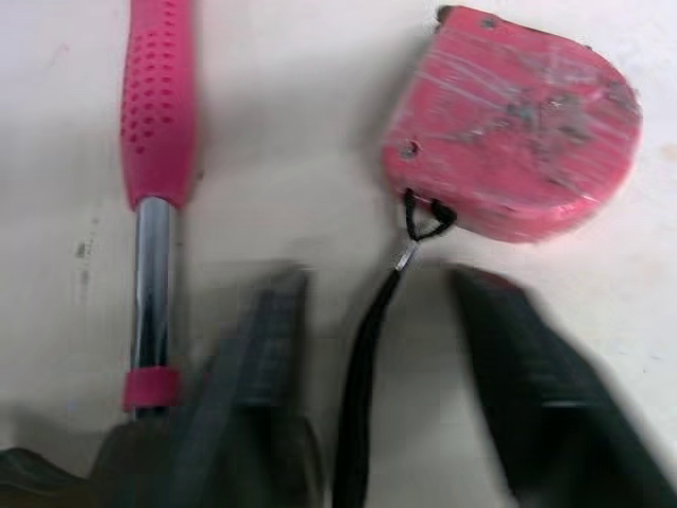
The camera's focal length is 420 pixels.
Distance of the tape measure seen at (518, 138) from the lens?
That's 10.0 centimeters.
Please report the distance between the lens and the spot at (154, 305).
I'd estimate 10.1 centimeters.
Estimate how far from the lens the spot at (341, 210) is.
Looks like 11.7 centimeters.
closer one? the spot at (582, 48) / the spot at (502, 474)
It looks like the spot at (502, 474) is nearer.
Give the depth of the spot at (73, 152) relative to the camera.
It's about 13.3 centimeters away.
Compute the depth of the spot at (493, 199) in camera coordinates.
Estimated at 9.5 centimeters.
